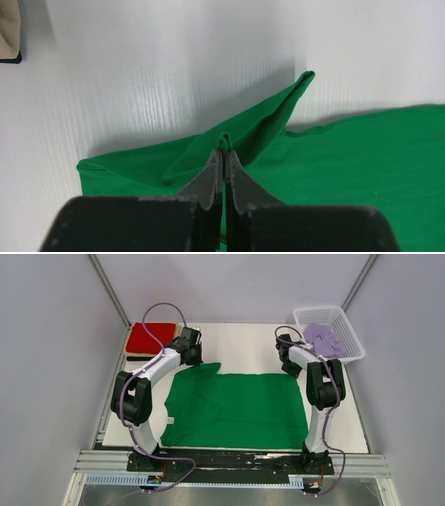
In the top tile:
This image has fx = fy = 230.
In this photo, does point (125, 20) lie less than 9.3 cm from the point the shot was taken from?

No

